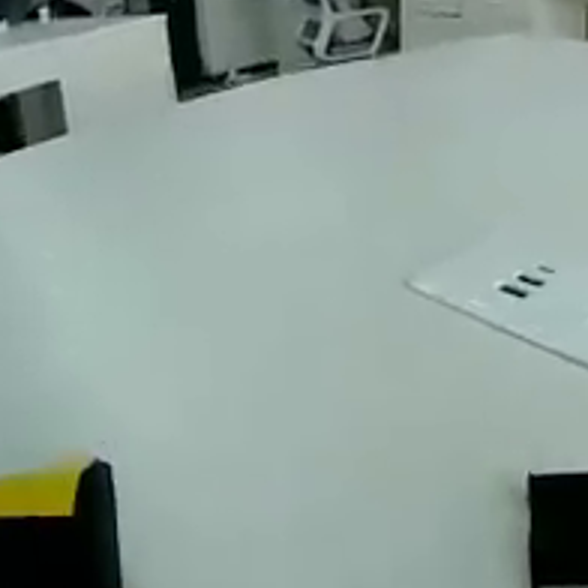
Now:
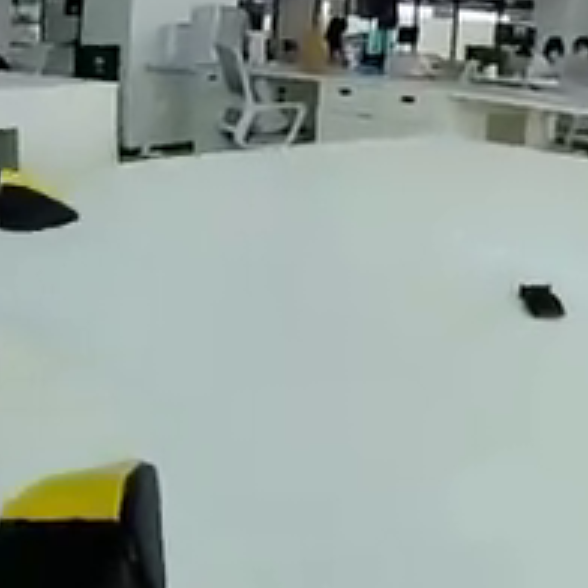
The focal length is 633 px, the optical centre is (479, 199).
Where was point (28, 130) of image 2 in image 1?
[70, 80]
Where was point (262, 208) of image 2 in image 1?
[168, 206]
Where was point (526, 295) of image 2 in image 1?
[537, 504]
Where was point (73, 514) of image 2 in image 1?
on the gripper
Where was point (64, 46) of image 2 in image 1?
out of view
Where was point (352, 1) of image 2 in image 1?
out of view
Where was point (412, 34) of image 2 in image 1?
out of view
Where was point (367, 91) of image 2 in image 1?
out of view
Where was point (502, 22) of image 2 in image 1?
out of view
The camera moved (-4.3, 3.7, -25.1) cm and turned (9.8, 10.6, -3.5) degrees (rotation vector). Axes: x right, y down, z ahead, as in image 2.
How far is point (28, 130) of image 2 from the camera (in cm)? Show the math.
Same point in image 1: (70, 80)
Lens distortion: too large to triangulate
Depth ≈ 163.1 cm
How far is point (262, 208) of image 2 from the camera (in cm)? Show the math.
Same point in image 1: (168, 206)
Lens distortion: too large to triangulate
Depth ≈ 53.8 cm
